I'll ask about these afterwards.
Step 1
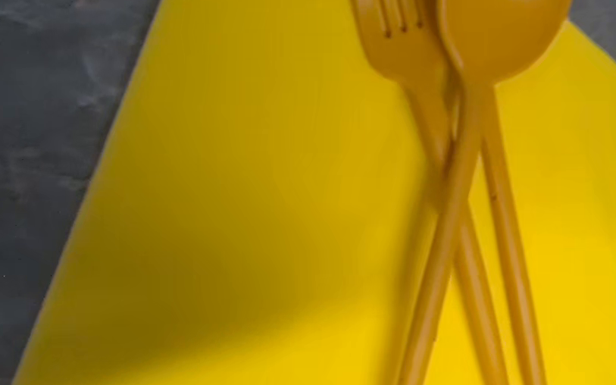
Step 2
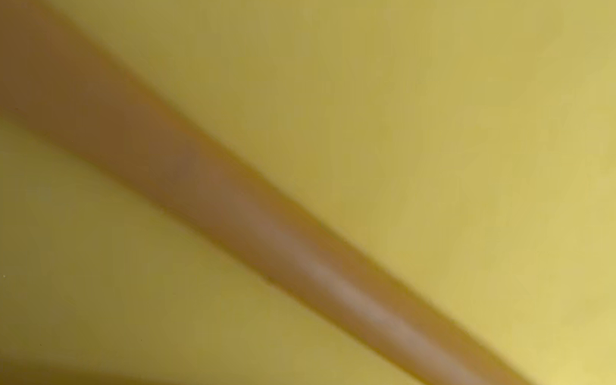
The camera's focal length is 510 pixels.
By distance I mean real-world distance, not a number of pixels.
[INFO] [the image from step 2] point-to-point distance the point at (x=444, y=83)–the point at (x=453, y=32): 0.004 m.
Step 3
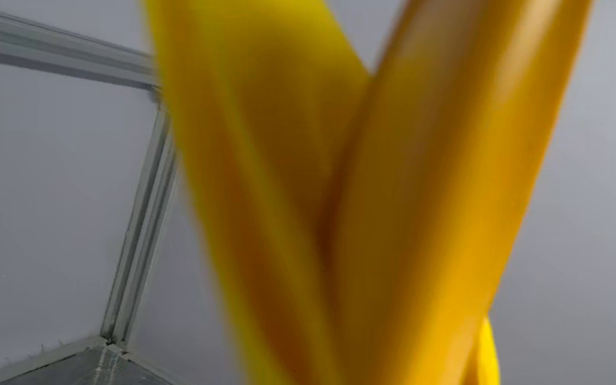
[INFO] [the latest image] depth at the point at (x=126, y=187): 0.857 m.
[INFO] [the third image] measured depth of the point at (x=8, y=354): 0.781 m.
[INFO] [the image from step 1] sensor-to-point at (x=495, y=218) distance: 0.155 m.
